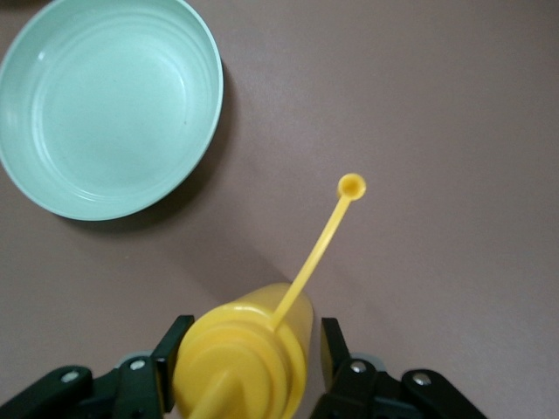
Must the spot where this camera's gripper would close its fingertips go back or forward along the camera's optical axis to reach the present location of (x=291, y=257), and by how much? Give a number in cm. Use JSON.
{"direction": "forward", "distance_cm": 9.3}

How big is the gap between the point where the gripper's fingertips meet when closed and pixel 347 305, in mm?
102

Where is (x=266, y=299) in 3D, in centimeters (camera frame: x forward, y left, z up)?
(16.6, 0.7, -4.4)

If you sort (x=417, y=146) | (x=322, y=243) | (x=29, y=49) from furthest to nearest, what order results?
(x=29, y=49) > (x=417, y=146) > (x=322, y=243)

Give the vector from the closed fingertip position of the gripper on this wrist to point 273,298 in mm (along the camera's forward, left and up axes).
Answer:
(9, -7, 15)

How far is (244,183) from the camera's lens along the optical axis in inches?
10.55

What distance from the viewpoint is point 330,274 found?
251 mm

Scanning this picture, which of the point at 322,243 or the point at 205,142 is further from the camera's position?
the point at 205,142

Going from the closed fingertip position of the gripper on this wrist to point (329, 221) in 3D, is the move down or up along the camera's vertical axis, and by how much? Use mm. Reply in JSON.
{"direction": "up", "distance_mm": 52}

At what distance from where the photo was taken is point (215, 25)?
289 mm

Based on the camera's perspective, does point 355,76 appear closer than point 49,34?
Yes

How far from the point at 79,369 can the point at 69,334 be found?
0.664ft

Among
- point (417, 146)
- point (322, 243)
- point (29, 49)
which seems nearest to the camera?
point (322, 243)

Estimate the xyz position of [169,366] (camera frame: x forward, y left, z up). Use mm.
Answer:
(122, 41, -57)

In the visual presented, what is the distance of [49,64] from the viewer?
11.51 inches

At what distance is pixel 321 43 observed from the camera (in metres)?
0.274

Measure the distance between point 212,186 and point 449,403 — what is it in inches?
8.57

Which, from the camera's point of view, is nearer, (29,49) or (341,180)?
(341,180)

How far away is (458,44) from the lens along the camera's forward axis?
0.259 metres

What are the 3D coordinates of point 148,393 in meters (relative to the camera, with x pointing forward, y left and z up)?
(0.093, 0.037, -0.051)

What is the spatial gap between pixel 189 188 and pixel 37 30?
192 mm

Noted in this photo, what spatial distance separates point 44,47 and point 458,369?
41.8 centimetres

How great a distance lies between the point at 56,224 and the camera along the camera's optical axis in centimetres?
28.6

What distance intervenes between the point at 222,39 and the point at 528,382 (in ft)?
1.133

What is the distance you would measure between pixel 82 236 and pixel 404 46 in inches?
12.00

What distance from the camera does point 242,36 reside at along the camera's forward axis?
0.284 meters

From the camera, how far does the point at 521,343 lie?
0.229 metres
